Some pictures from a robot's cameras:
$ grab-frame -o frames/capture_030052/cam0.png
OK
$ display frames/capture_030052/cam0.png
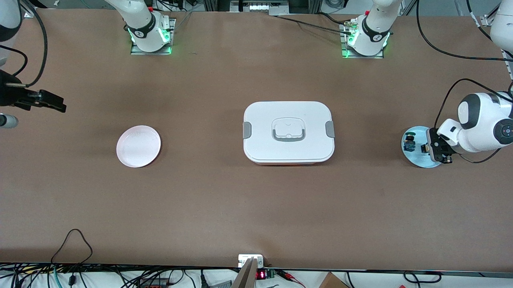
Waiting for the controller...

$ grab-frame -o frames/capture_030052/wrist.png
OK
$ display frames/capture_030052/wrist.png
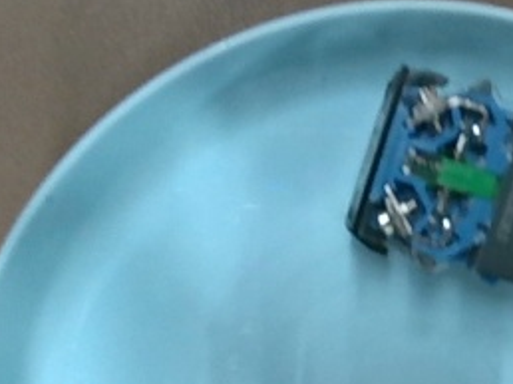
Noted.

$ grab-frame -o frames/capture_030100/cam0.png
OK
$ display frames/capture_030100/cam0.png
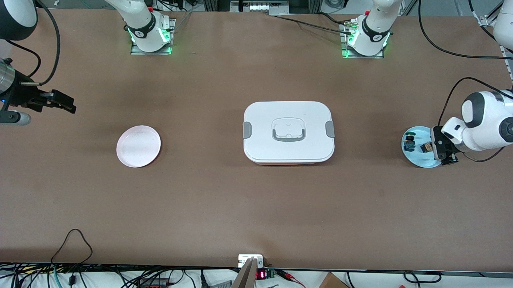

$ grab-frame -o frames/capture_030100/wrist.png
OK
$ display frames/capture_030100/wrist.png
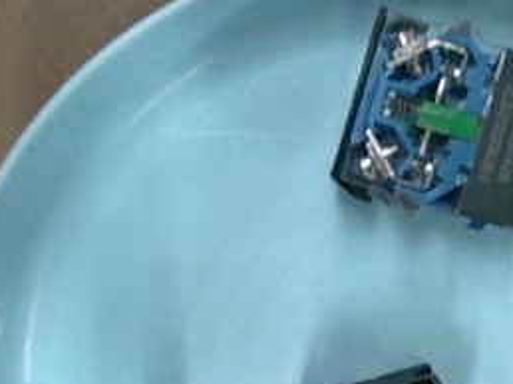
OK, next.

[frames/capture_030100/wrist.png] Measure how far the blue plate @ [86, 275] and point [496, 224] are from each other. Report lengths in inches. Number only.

3.4

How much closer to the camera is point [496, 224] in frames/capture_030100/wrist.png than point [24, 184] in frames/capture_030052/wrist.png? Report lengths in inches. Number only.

1.3

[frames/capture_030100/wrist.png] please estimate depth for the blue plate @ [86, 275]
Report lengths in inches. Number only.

6.8

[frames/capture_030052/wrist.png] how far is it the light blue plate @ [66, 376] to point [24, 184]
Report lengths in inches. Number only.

1.6

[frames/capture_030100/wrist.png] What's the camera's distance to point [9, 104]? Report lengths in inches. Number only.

6.9

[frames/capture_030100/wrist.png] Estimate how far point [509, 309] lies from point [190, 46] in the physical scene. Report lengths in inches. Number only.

3.5

